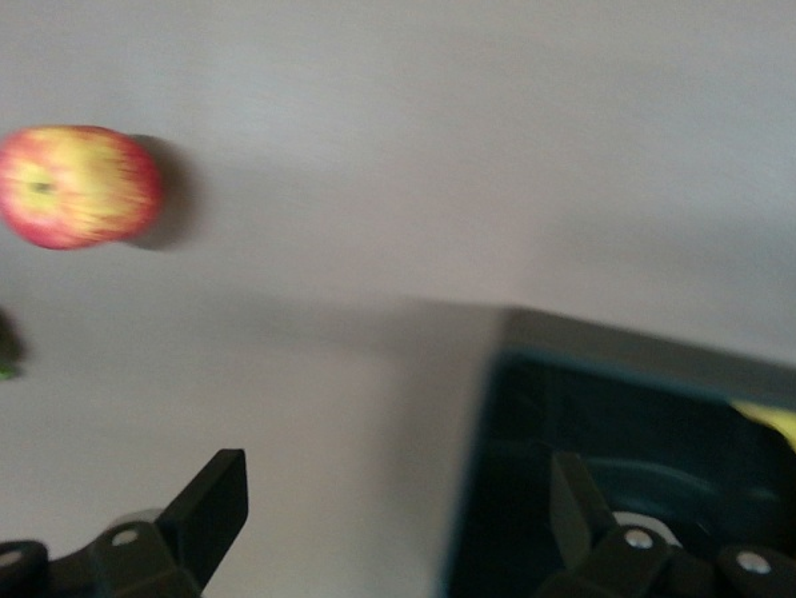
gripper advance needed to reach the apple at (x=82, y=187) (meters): 0.110
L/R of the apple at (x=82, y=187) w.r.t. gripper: left
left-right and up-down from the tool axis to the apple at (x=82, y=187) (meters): 0.170 left; 0.103 up
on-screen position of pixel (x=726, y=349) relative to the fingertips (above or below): above
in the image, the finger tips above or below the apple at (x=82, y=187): below
